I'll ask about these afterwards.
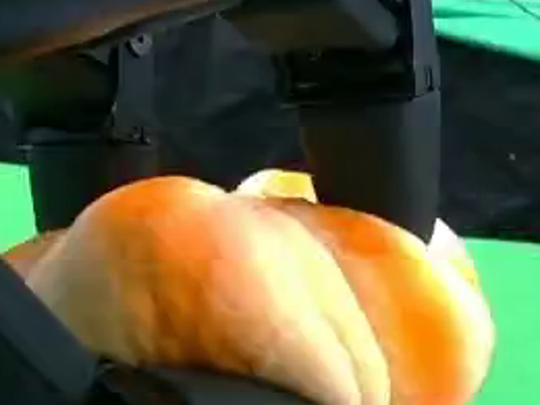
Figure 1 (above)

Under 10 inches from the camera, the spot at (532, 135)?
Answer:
nope
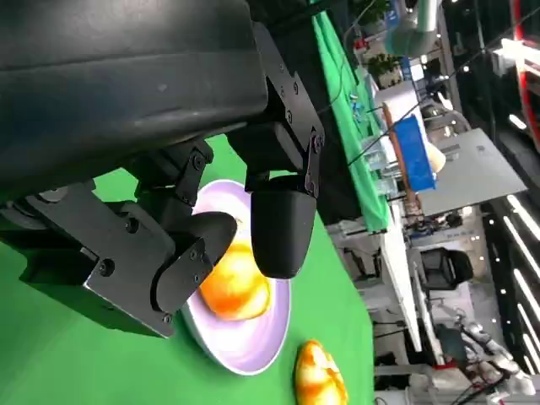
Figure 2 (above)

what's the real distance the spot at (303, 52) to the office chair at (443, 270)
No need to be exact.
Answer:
89 inches
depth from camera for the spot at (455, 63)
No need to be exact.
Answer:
183 inches
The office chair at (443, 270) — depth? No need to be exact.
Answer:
99 inches
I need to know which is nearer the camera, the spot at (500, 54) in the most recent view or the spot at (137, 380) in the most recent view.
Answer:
the spot at (137, 380) in the most recent view
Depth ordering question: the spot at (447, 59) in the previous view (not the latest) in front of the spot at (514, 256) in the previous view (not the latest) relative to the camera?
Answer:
nope
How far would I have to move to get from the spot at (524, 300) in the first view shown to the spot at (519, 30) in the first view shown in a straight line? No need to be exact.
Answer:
16 inches
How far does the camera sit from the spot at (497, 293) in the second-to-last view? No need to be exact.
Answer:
15 inches
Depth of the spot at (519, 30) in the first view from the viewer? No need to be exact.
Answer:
29 inches
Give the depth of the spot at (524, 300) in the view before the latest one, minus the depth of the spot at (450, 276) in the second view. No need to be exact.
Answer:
-85 inches
